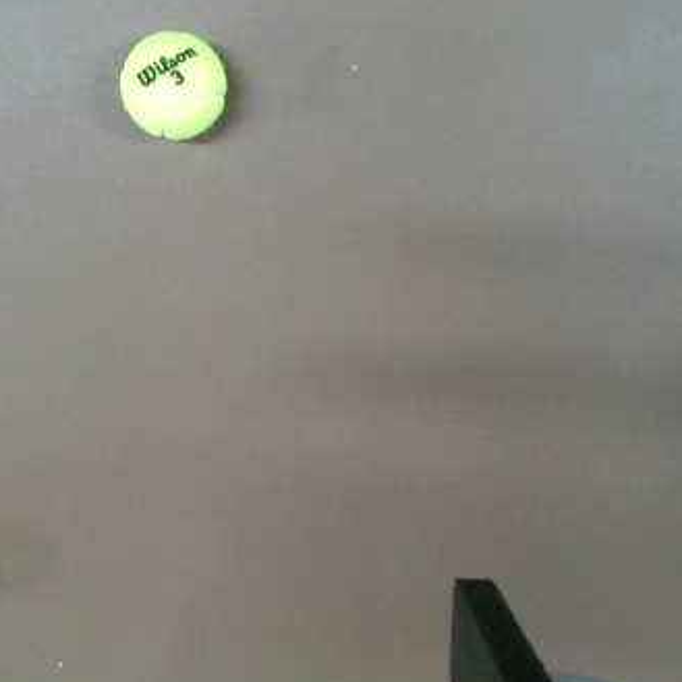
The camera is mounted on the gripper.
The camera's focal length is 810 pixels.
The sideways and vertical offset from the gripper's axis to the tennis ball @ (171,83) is 51 millimetres to the left and 180 millimetres up.
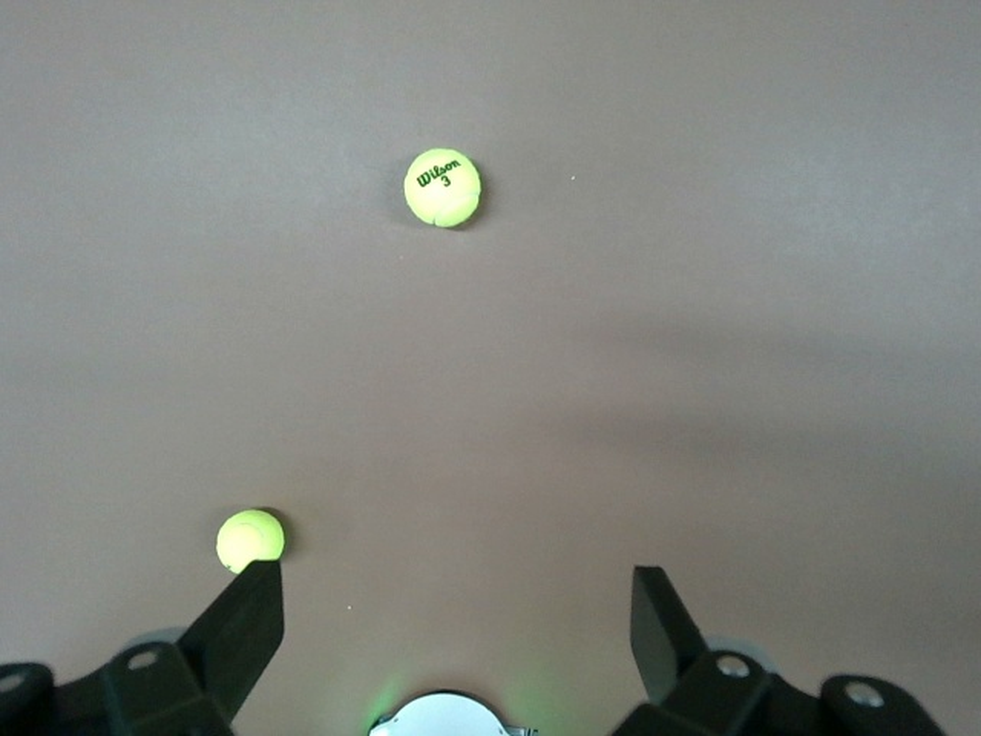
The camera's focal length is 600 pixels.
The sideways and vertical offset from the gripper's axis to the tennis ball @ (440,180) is 38 millimetres to the left and 201 millimetres up.
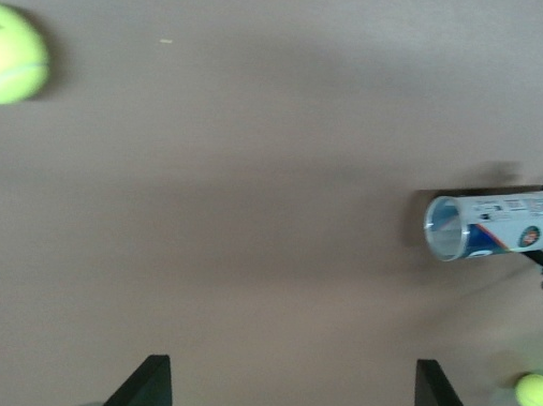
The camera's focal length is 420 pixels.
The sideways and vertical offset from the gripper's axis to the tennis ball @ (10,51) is 201 millimetres to the left and 170 millimetres up.
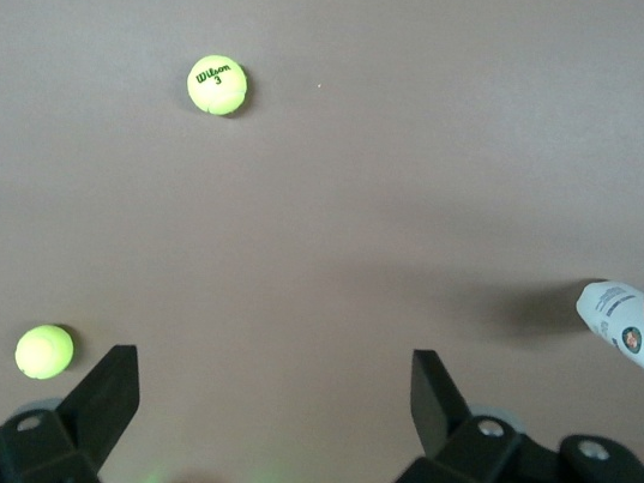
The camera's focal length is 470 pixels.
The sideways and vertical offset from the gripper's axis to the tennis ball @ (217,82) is 90 millimetres to the left and 165 millimetres up.
